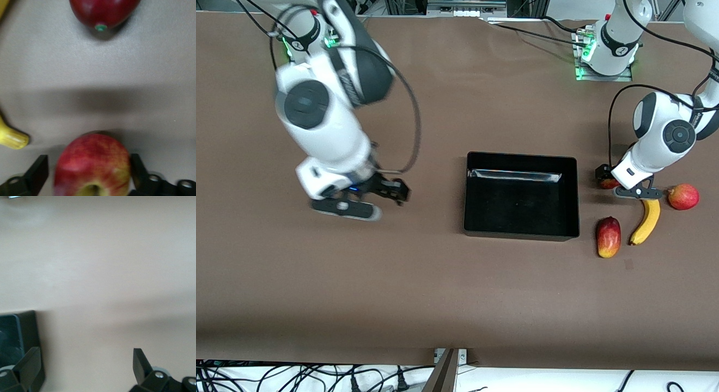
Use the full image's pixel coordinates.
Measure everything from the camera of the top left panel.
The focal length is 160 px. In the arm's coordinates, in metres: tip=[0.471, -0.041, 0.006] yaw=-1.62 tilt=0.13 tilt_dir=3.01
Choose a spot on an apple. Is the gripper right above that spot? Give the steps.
Apple: pixel (91, 165)
Spot straight below the gripper: (89, 159)
Error right in the picture ≈ 0.005 m
Error up in the picture ≈ 0.022 m, ignoring height (the point only appears below the landing spot because of the viewpoint)
Picture right, in the arm's axes = (cos(yaw), sin(yaw)) = (cos(-1.62), sin(-1.62)) = (-0.049, -0.999)
Picture up, in the arm's axes = (-sin(yaw), cos(yaw)) = (0.999, -0.049)
Move = error right × picture right + error up × picture up = 0.005 × (-0.049, -0.999) + 0.022 × (0.999, -0.049) = (0.022, -0.006) m
Target = tip + move = (0.471, -0.041) + (0.022, -0.006) = (0.493, -0.047) m
Distance to move = √(0.022² + (-0.006)²) = 0.023 m
Lined up (within 0.02 m)? 0.023 ≥ 0.02, so no
